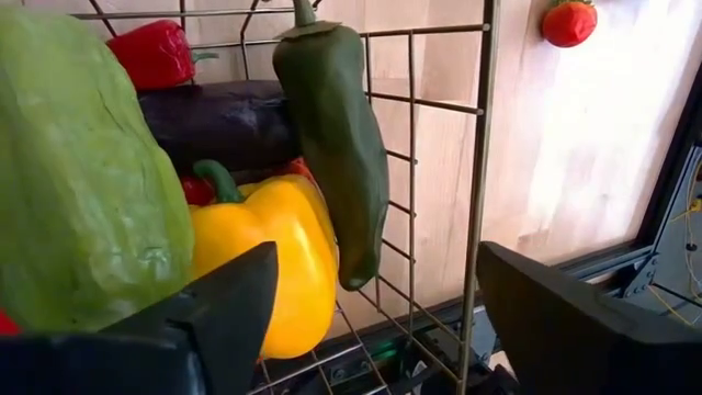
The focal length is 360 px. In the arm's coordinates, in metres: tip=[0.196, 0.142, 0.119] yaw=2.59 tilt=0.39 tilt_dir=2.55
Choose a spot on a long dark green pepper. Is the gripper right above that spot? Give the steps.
Long dark green pepper: pixel (333, 138)
Where the gripper would land: (323, 192)
Gap right in the image ≈ 0.002 m
Gap up in the image ≈ 0.027 m
Image right, in the arm's axes = (cos(yaw), sin(yaw)) = (cos(2.59), sin(2.59)) = (-0.852, 0.524)
Image up, in the arm's axes = (-sin(yaw), cos(yaw)) = (-0.524, -0.852)
Move = gap right × image right + gap up × image up = 0.002 × (-0.852, 0.524) + 0.027 × (-0.524, -0.852) = (-0.016, -0.022) m
Target = tip + move = (0.196, 0.142) + (-0.016, -0.022) = (0.180, 0.120) m
Length of the move = √((-0.016)² + (-0.022)²) = 0.027 m
Lined up (within 0.02 m)? 0.027 ≥ 0.02, so no
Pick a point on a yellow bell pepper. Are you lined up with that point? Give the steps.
Yellow bell pepper: pixel (303, 263)
Where the gripper would land: (323, 192)
Gap right in the image ≈ -0.017 m
Gap up in the image ≈ -0.019 m
Image right, in the arm's axes = (cos(yaw), sin(yaw)) = (cos(2.59), sin(2.59)) = (-0.852, 0.524)
Image up, in the arm's axes = (-sin(yaw), cos(yaw)) = (-0.524, -0.852)
Move = gap right × image right + gap up × image up = -0.017 × (-0.852, 0.524) + (-0.019) × (-0.524, -0.852) = (0.024, 0.007) m
Target = tip + move = (0.196, 0.142) + (0.024, 0.007) = (0.220, 0.149) m
Length of the move = √(0.024² + 0.007²) = 0.025 m
Lined up (within 0.02 m)? 0.025 ≥ 0.02, so no
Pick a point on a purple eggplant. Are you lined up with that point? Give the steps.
Purple eggplant: pixel (219, 121)
Where the gripper would land: (323, 192)
Gap right in the image ≈ -0.039 m
Gap up in the image ≈ 0.031 m
Image right, in the arm's axes = (cos(yaw), sin(yaw)) = (cos(2.59), sin(2.59)) = (-0.852, 0.524)
Image up, in the arm's axes = (-sin(yaw), cos(yaw)) = (-0.524, -0.852)
Move = gap right × image right + gap up × image up = -0.039 × (-0.852, 0.524) + 0.031 × (-0.524, -0.852) = (0.017, -0.047) m
Target = tip + move = (0.196, 0.142) + (0.017, -0.047) = (0.213, 0.095) m
Length of the move = √(0.017² + (-0.047)²) = 0.050 m
Lined up (within 0.02 m)? 0.050 ≥ 0.02, so no
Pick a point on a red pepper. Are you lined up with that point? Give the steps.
Red pepper: pixel (154, 54)
Where the gripper would land: (323, 192)
Gap right in the image ≈ -0.062 m
Gap up in the image ≈ 0.059 m
Image right, in the arm's axes = (cos(yaw), sin(yaw)) = (cos(2.59), sin(2.59)) = (-0.852, 0.524)
Image up, in the arm's axes = (-sin(yaw), cos(yaw)) = (-0.524, -0.852)
Move = gap right × image right + gap up × image up = -0.062 × (-0.852, 0.524) + 0.059 × (-0.524, -0.852) = (0.022, -0.083) m
Target = tip + move = (0.196, 0.142) + (0.022, -0.083) = (0.218, 0.059) m
Length of the move = √(0.022² + (-0.083)²) = 0.086 m
Lined up (within 0.02 m)? 0.086 ≥ 0.02, so no
